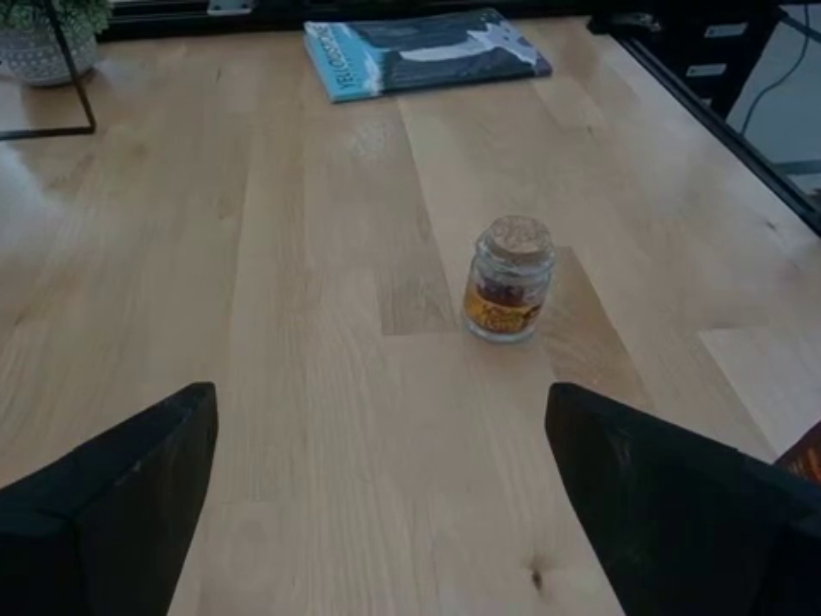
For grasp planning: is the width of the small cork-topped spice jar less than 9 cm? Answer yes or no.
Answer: Yes.
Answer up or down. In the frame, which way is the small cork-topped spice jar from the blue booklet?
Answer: Down.
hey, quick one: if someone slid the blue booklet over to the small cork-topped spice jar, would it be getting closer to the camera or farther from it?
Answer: Closer.
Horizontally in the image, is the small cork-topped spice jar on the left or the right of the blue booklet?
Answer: Right.
